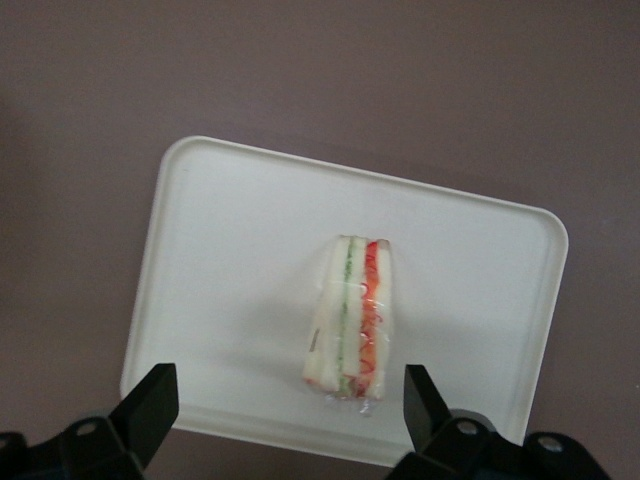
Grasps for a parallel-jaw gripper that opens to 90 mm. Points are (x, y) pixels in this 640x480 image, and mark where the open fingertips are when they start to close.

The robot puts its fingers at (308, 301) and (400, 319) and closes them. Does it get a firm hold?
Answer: Yes

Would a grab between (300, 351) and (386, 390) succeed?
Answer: Yes

